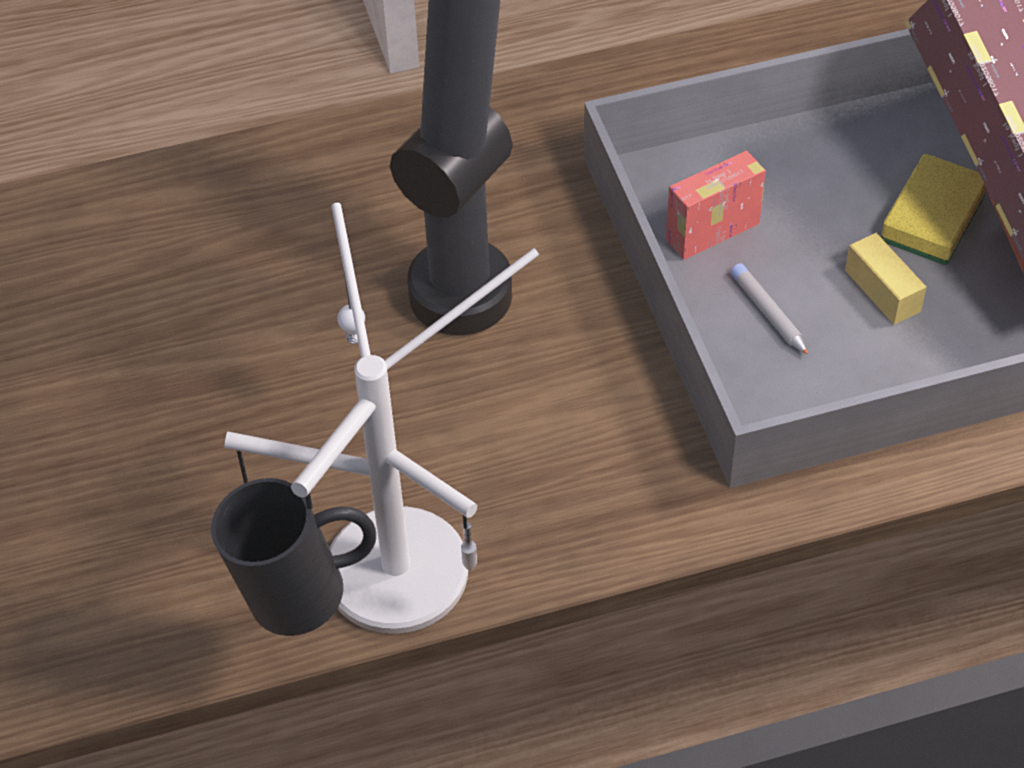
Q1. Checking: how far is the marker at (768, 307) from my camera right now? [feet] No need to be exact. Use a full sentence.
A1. The depth at the marker at (768, 307) is 6 ft.

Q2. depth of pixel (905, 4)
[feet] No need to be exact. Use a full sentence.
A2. Pixel (905, 4) has a depth from the camera of 7 ft.

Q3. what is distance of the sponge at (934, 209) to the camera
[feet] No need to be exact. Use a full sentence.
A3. The z-distance from the camera to the sponge at (934, 209) is 6 ft.

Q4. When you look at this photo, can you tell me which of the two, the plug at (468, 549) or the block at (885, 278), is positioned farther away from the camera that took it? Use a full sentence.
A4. When the plug at (468, 549) and the block at (885, 278) are compared by camera distance, the farther is the block.

